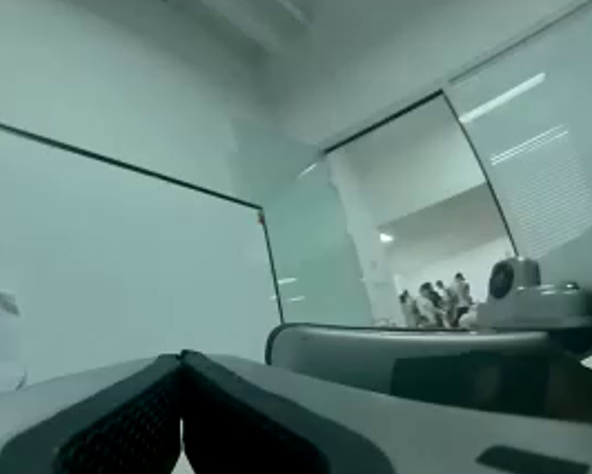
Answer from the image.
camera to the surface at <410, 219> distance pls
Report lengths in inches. Looking through the camera, the surface at <410, 219> is about 94.6 inches away.
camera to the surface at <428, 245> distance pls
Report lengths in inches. Looking through the camera, the surface at <428, 245> is about 93.1 inches away.
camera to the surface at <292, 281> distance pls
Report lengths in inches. Looking through the camera, the surface at <292, 281> is about 58.8 inches away.
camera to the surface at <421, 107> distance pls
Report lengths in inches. Looking through the camera, the surface at <421, 107> is about 88.5 inches away.
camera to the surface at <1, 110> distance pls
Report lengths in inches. Looking through the camera, the surface at <1, 110> is about 31.3 inches away.
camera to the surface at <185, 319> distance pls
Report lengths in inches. Looking through the camera, the surface at <185, 319> is about 35.5 inches away.
